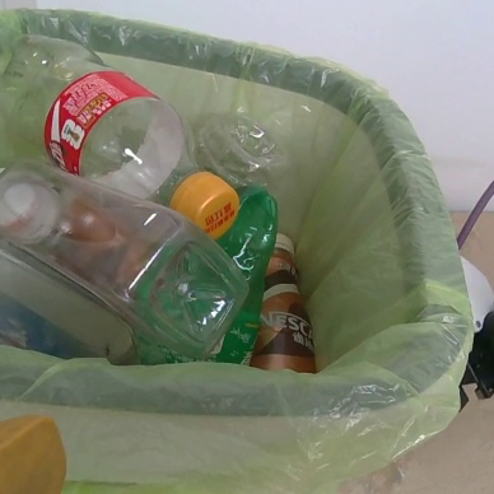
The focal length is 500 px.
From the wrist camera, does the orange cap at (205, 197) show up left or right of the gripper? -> Aligning the TCP with the orange cap at (205, 197) requires a shift to the left.
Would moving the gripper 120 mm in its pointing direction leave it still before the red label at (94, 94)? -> yes
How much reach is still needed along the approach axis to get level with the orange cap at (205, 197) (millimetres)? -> The forward distance from the fingertips along the gripper's axis to the orange cap at (205, 197) is 136 mm.
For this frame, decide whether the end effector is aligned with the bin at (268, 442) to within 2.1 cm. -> no
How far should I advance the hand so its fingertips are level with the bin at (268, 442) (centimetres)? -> Along the gripper's pointing direction, the bin at (268, 442) lies ahead of the fingertips by 3 cm.
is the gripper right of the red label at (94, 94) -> yes
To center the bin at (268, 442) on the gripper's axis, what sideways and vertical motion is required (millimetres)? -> To line the gripper up with the bin at (268, 442) in its own frame, it should move 10 mm to the left and 35 mm down.
